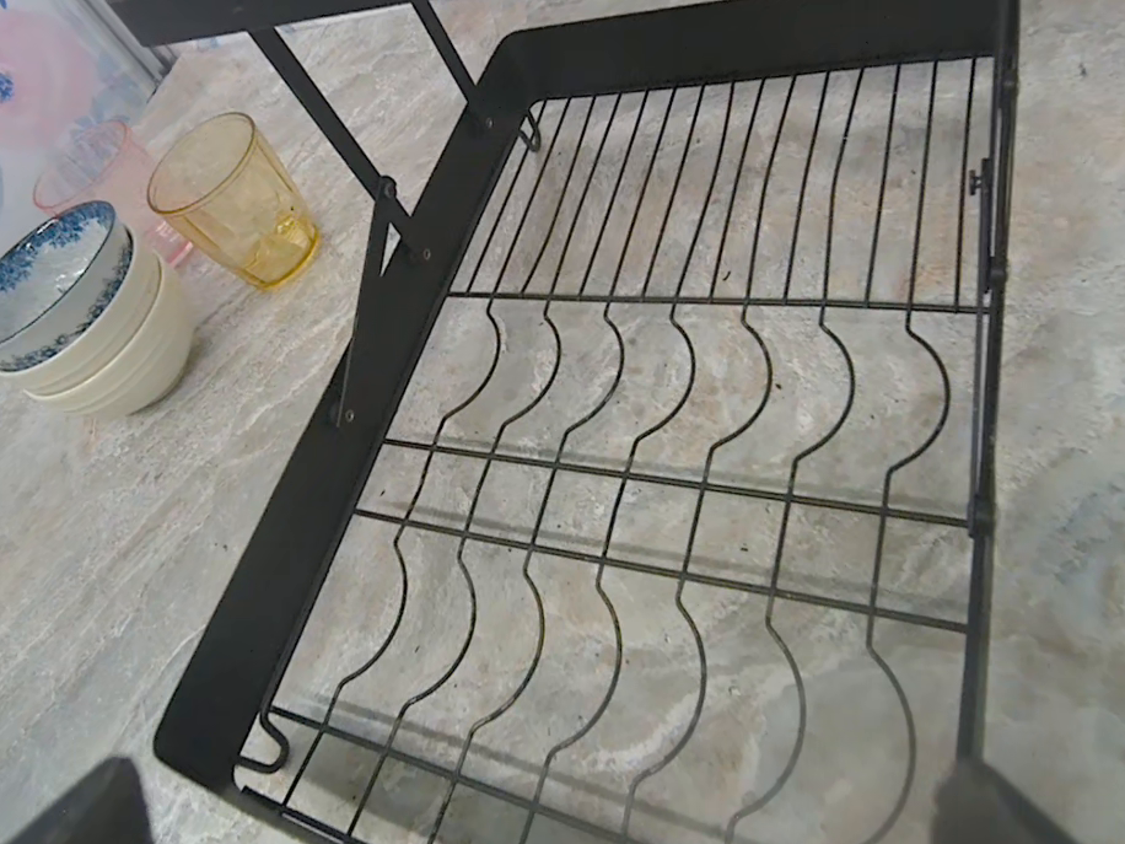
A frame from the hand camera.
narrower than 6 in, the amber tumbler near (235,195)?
yes
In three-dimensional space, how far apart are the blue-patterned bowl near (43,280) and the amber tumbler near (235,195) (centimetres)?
around 12.8 cm
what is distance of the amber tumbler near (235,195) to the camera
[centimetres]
around 51.5 cm
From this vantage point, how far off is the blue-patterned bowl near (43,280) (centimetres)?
around 51.4 cm
